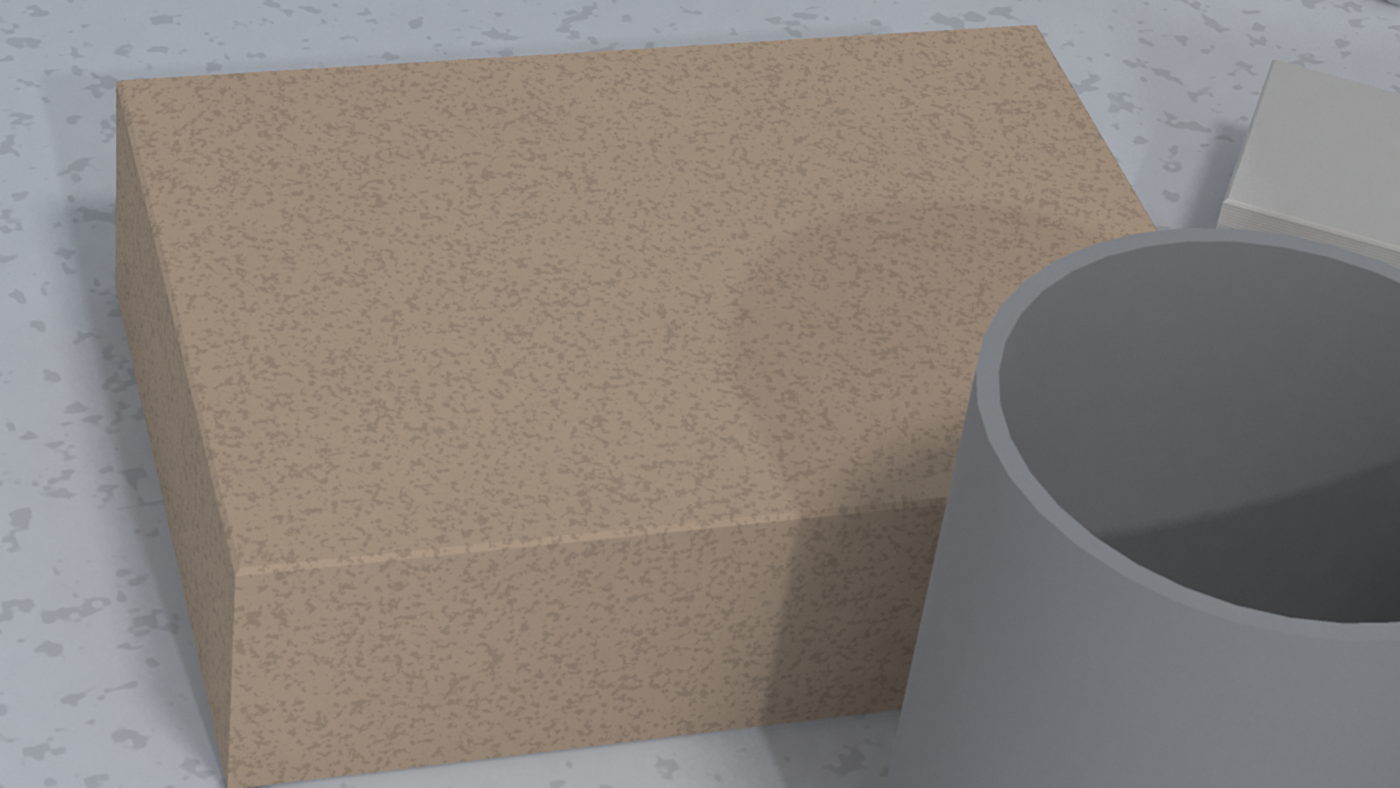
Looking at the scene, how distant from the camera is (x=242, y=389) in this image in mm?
511

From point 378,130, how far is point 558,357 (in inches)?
2.51

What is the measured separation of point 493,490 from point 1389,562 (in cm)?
13.1

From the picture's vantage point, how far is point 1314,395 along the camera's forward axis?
0.483 m

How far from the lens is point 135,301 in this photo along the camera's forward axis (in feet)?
1.868

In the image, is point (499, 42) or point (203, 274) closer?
point (203, 274)

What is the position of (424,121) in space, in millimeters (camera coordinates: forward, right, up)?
(569, -46, 46)

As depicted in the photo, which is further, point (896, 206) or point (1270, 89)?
point (1270, 89)

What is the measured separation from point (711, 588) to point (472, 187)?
88 mm

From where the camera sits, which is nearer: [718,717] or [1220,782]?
[1220,782]

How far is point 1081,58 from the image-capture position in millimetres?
689

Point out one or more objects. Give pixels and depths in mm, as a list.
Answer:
- box [577,376]: 522 mm

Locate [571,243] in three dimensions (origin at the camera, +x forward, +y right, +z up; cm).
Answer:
(54.8, -2.1, 2.4)

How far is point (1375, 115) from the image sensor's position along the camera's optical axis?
25.18 inches

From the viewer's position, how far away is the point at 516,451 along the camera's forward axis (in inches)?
19.97

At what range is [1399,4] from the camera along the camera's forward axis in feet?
2.352

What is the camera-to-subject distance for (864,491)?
1.672ft

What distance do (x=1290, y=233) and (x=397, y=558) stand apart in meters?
0.203
